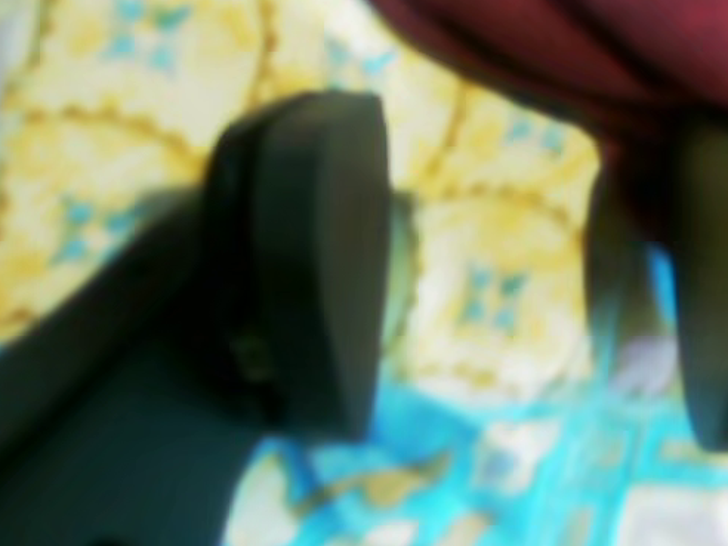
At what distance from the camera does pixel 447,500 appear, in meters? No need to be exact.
Its depth is about 0.13m.

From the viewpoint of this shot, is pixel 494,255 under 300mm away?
yes

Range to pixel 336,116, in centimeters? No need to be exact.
The camera is 9cm from pixel 336,116.

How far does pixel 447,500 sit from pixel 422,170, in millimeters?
Somewhere around 52mm.

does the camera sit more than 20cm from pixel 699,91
no

